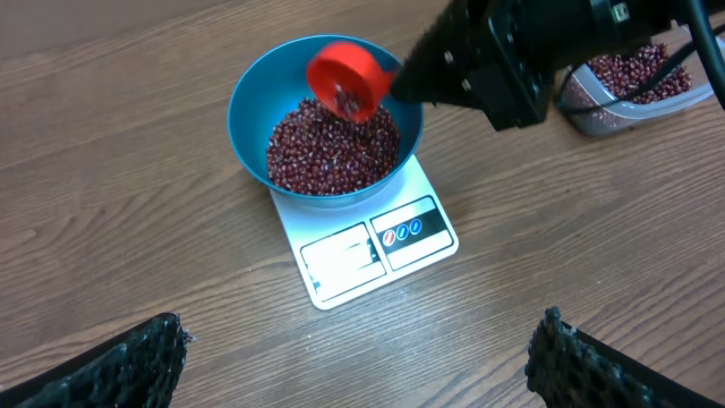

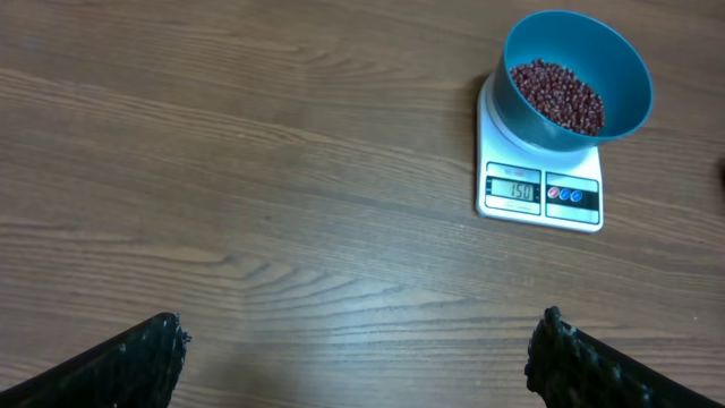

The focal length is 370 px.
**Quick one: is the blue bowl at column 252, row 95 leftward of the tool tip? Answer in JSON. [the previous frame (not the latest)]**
{"answer": true}

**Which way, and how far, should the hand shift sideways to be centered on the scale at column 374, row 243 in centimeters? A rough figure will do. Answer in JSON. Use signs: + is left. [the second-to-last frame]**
{"left_cm": -1}

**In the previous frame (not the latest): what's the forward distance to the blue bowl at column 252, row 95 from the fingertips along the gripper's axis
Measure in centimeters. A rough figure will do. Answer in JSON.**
{"answer_cm": 28}

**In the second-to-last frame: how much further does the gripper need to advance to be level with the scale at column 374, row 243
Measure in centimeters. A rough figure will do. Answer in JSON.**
{"answer_cm": 23}

